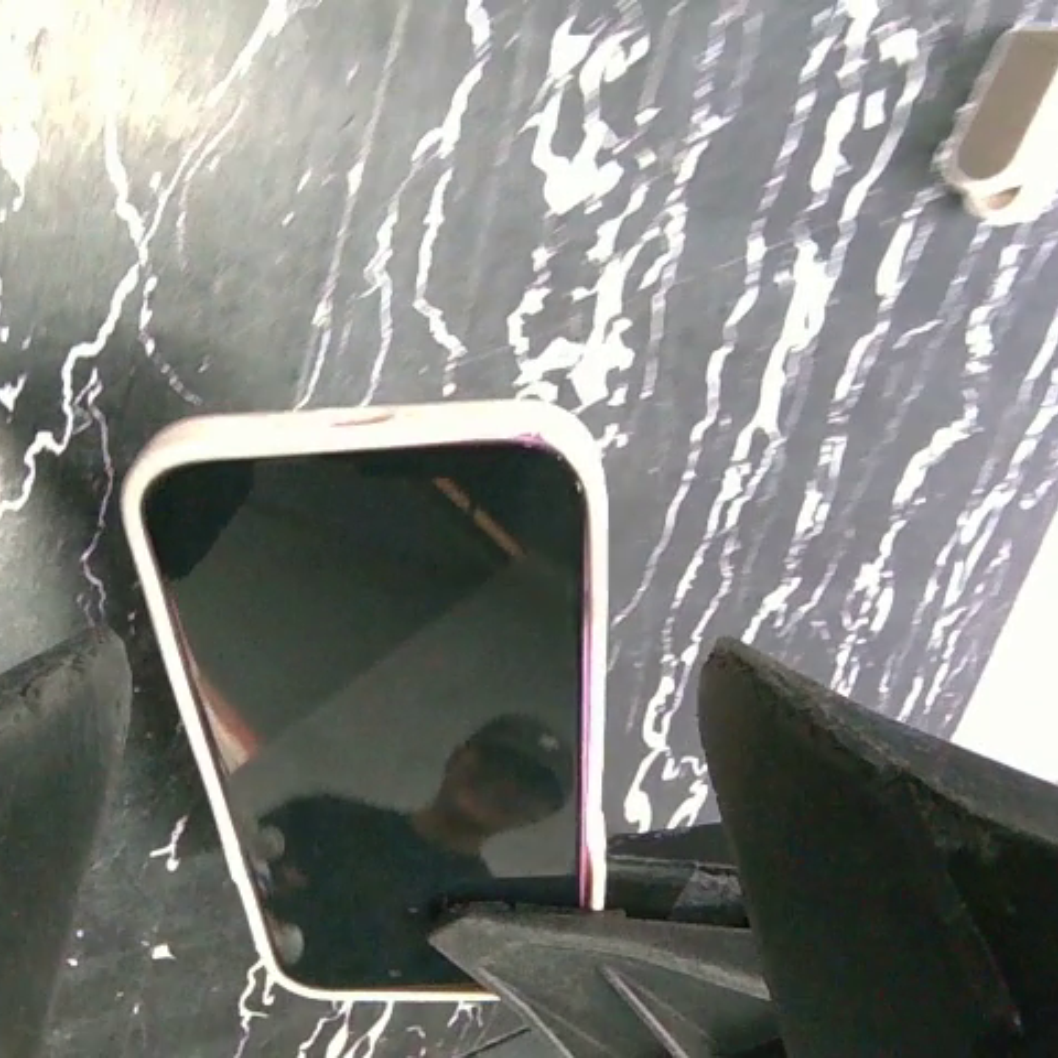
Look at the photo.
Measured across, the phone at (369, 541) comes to 76 millimeters.
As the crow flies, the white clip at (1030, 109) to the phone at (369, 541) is 329 millimeters.
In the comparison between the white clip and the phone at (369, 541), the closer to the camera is the phone.
